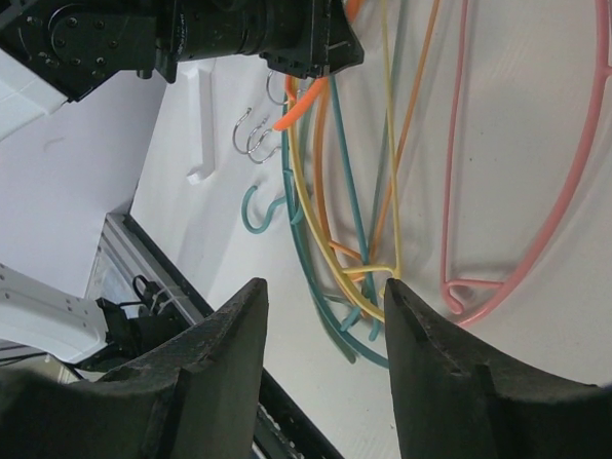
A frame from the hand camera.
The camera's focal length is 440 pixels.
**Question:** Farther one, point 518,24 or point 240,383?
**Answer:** Point 518,24

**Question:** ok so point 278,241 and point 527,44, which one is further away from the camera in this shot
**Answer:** Point 278,241

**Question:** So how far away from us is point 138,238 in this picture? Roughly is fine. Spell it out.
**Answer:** Seventy-eight centimetres

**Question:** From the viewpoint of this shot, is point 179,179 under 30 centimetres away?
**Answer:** No

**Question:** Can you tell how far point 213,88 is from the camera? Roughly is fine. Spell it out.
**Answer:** Sixty-four centimetres

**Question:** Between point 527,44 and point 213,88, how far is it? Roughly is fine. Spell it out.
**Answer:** Forty-three centimetres

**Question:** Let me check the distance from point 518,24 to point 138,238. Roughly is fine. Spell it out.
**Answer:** Sixty-six centimetres

